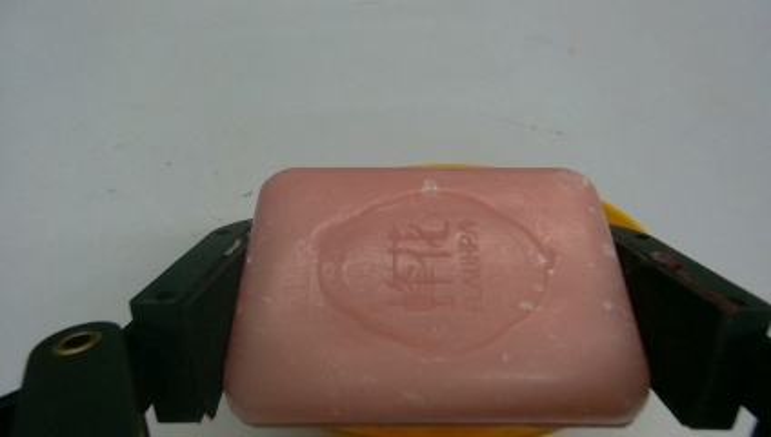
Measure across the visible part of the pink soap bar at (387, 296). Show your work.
True size: about 7.3 cm
Edge pixels: (239, 296), (626, 296)
Size in pixels = 626 - 239 = 387 px
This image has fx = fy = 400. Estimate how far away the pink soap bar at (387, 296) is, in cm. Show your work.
Depth = focal length * true size / size in pixels = 400 * 7.3 / 387 = 7.5 cm
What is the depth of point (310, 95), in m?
0.213
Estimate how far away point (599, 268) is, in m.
0.075
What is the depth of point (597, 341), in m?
0.068
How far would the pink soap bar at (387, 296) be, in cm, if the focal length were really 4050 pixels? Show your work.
Depth = focal length * true size / size in pixels = 4050 * 7.3 / 387 = 76.4 cm
